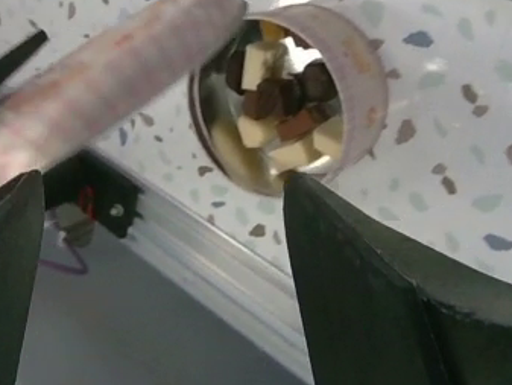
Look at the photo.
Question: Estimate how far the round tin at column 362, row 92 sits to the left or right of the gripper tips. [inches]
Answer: right by 5

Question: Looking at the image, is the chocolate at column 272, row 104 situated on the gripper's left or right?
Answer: right

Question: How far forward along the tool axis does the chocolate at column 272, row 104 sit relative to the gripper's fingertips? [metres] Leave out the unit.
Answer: 0.20

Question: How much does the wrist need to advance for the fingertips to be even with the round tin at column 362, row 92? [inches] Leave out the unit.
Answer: 7

